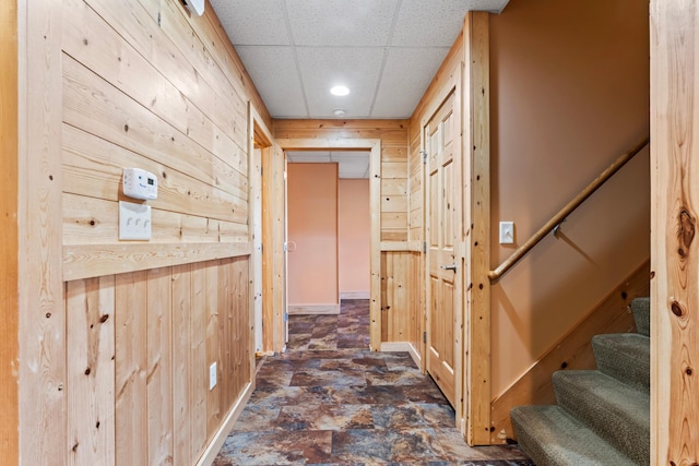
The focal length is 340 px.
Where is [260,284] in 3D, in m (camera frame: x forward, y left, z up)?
(3.20, 0.84, -0.48)

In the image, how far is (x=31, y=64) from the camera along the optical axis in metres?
0.68

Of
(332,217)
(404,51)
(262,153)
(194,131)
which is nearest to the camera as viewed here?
(194,131)

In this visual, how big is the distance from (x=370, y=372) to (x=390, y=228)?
4.35ft

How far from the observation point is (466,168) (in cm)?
182

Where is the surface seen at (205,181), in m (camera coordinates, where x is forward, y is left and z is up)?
(1.61, 0.68, 0.24)

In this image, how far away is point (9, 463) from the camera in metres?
0.65

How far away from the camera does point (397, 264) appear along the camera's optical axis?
333 cm

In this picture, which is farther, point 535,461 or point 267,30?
point 267,30

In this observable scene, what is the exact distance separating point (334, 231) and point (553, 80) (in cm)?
358

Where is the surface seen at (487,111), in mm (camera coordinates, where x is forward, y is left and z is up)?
(1784, -727, 637)

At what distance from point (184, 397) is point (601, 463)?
1.68 metres

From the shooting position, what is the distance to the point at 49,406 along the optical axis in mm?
732

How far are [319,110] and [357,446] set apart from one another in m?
2.58

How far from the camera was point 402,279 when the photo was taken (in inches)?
131

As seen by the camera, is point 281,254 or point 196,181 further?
point 281,254

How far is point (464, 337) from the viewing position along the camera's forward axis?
1856 millimetres

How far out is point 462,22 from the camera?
1824mm

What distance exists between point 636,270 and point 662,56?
57.5 inches

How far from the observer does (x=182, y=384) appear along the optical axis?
1.38 meters

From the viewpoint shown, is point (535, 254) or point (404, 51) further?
point (404, 51)

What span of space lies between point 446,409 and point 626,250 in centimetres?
140

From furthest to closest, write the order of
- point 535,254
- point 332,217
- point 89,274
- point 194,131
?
point 332,217
point 535,254
point 194,131
point 89,274
